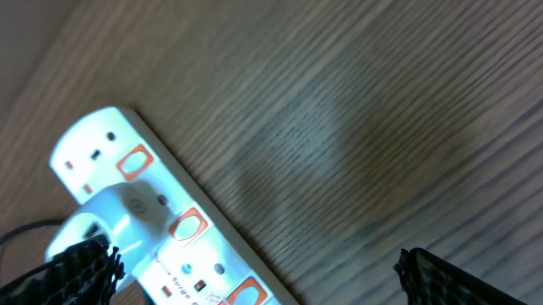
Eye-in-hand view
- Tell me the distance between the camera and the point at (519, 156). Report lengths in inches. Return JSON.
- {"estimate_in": 6.1}
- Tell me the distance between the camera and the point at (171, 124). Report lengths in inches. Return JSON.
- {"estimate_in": 8.0}
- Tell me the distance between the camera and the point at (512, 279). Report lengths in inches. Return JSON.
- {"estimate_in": 6.2}
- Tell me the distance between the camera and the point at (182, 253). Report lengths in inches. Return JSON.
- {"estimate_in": 7.0}
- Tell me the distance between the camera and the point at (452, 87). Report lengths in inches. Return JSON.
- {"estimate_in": 6.3}
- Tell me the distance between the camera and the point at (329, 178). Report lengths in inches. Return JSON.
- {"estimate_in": 7.0}
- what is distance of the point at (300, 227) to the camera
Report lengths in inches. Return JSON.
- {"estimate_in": 7.3}
